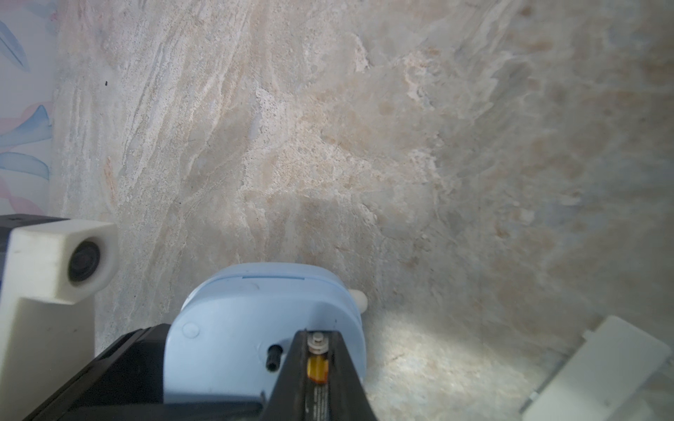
> what depth is the spot at [421, 131] at
Answer in centimetres.
Close to 13.1 cm.
> What's the depth of the spot at [574, 219] in this frame? Answer in centimetres.
Close to 10.3 cm.
> Now find how far the spot at [200, 73] is from the spot at [463, 180]. Answer in centimetres.
23.1 cm or so.
> depth from camera for the spot at [178, 22]
Answer in centimetres.
Roughly 23.2 cm.
> Estimate depth: the spot at [200, 73]. Answer in centimetres.
I'd estimate 21.6 cm.
> what is distance between the spot at [517, 103] and the spot at [178, 22]
Answer in centimetres.
It comes to 29.1 cm.
> What is the distance between the camera and the spot at [517, 103]? Answer in centimetres.
Close to 11.3 cm.
